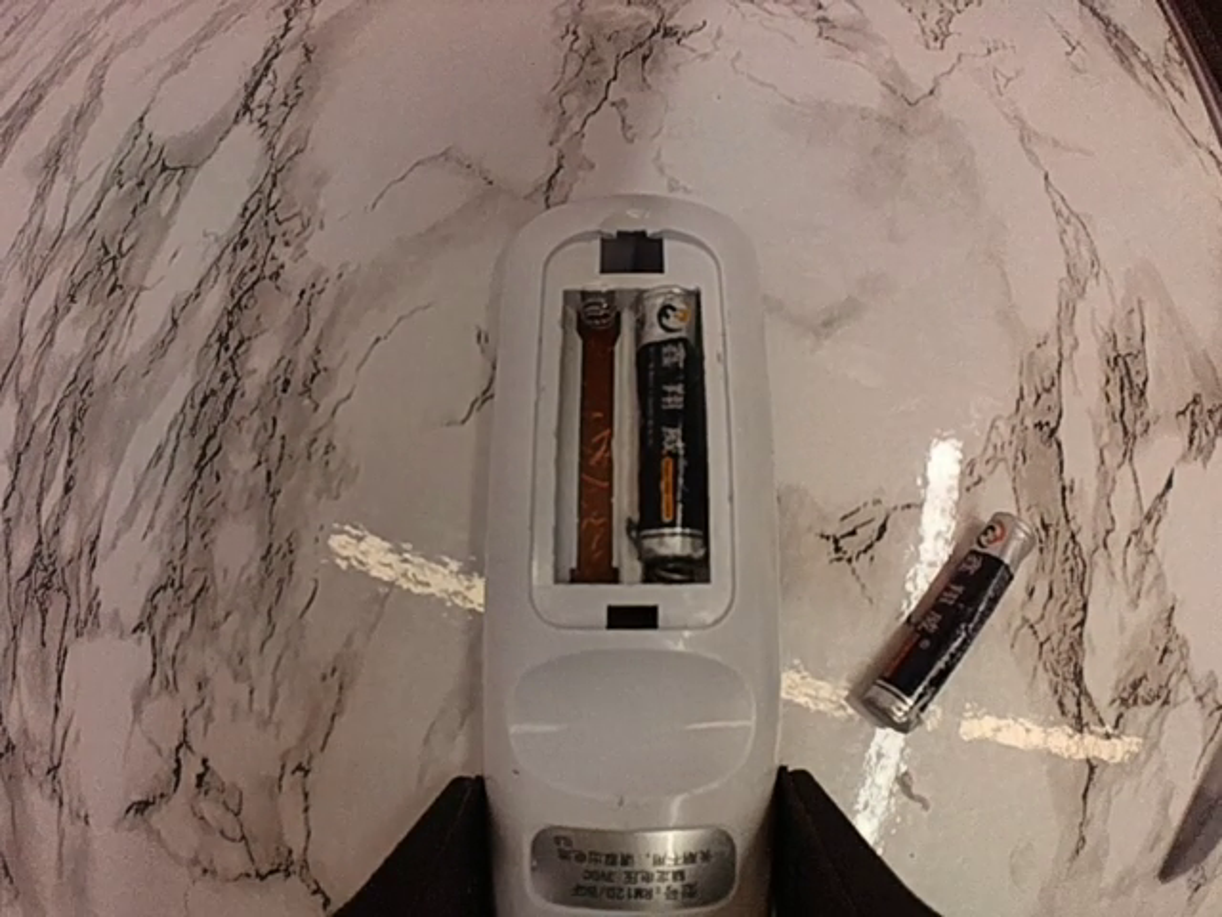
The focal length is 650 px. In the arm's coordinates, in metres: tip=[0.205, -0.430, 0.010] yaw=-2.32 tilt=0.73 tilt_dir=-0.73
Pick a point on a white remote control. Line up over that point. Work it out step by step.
White remote control: pixel (629, 633)
Where the gripper would land: (629, 807)
Error right in the picture ~ 0.000 m
Error up in the picture ~ 0.028 m
Picture right, in the arm's axes = (cos(yaw), sin(yaw)) = (cos(-2.32), sin(-2.32)) = (-0.681, -0.732)
Picture up, in the arm's axes = (-sin(yaw), cos(yaw)) = (0.732, -0.681)
Move = error right * picture right + error up * picture up = 0.000 * (-0.681, -0.732) + 0.028 * (0.732, -0.681) = (0.020, -0.019) m
Goal = tip + move = (0.205, -0.430) + (0.020, -0.019) = (0.225, -0.449) m
Distance to move = sqrt(0.020**2 + (-0.019)**2) = 0.028 m
Lined up before moving (within 0.02 m)? 0.028 >= 0.02, so no
